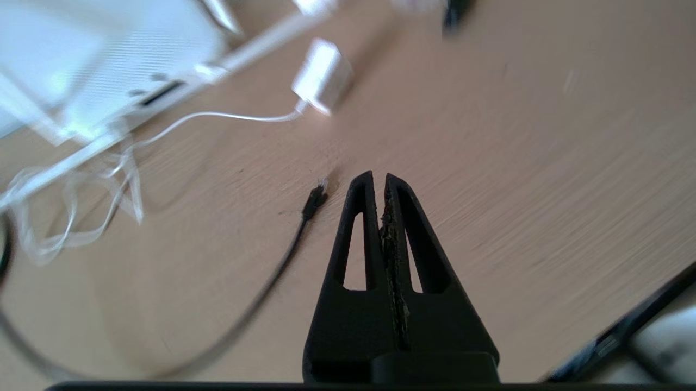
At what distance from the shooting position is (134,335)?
34.8 cm

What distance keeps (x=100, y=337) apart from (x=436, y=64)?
18.18 inches

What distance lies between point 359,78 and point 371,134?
8.1 cm

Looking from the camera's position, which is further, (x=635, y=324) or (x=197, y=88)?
(x=197, y=88)

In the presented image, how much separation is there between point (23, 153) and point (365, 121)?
46.0 centimetres

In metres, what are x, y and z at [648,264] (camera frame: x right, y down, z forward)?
(0.243, 0.053, 0.286)

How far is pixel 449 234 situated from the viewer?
32.7 centimetres

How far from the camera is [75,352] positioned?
1.158ft

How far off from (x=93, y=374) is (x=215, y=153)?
253 mm

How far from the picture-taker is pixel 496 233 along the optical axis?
0.319 m

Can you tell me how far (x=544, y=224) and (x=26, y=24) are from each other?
583 mm

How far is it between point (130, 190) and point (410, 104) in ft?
1.119

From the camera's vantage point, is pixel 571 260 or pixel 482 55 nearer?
pixel 571 260

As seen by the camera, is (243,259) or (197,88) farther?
(197,88)

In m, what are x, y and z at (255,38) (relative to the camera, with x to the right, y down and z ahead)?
(-0.126, -0.216, 0.472)

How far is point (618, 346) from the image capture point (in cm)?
28.1

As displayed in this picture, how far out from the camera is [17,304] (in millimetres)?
386

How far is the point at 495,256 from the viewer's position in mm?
311

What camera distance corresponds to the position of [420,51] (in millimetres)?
417

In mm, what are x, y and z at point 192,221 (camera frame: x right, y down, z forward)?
(-171, 24, 386)

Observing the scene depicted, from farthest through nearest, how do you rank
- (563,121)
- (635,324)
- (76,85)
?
(76,85), (563,121), (635,324)

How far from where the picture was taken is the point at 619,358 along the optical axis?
28.0cm

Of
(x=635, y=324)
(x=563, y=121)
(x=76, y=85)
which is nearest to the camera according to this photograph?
(x=635, y=324)
